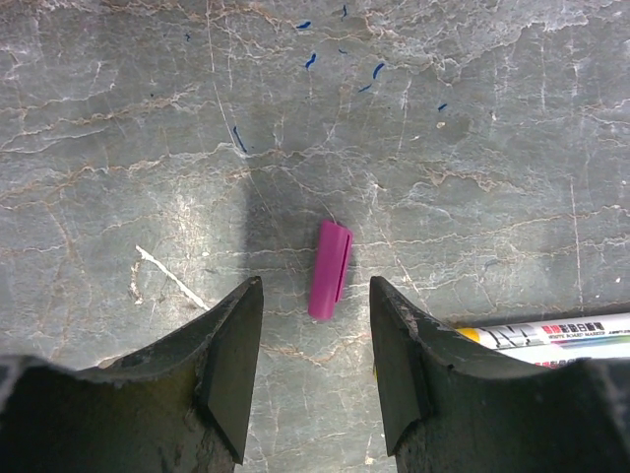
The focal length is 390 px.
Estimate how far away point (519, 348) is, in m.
0.18
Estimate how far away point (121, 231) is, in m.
0.16
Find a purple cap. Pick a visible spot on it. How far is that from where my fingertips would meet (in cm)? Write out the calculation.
Where the fingertips would meet: at (314, 285), depth: about 14.9 cm
Purple cap: at (336, 238), depth: about 15.7 cm
Forward = object depth - fingertip depth = 15.7 - 14.9 = 0.8 cm
Right of the fingertips: about 0.8 cm
Down from the fingertips: about -1.8 cm
Total distance = sqrt(forward^2 + right^2 + down^2) = sqrt(0.8^2 + 0.8^2 + (-1.8)^2) = 2.1 cm
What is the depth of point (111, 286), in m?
0.16
